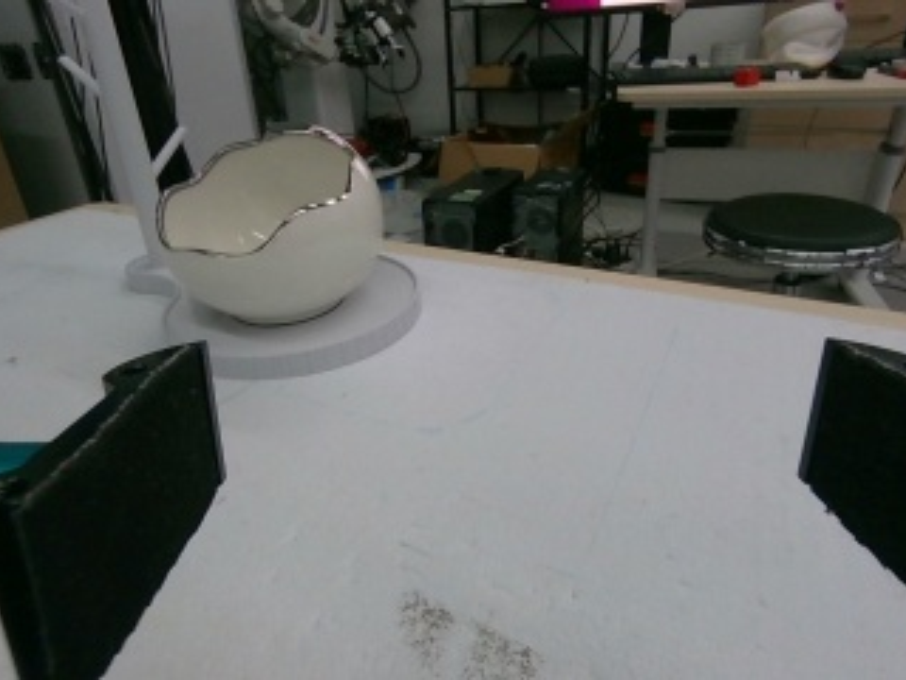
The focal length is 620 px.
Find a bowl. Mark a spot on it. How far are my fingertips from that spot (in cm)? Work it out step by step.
Where the fingertips would meet: pixel (492, 375), depth ≈ 11.2 cm
Bowl: pixel (256, 196), depth ≈ 41.8 cm
Ahead = object depth - fingertip depth = 41.8 - 11.2 = 30.6 cm
Right of the fingertips ≈ -13.6 cm
Down from the fingertips ≈ -10.3 cm
Distance = √(ahead² + right² + down²) = √(30.6² + (-13.6)² + (-10.3)²) = 35.0 cm
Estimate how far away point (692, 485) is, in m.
0.25
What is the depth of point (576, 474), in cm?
26.3
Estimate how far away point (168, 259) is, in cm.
34.8
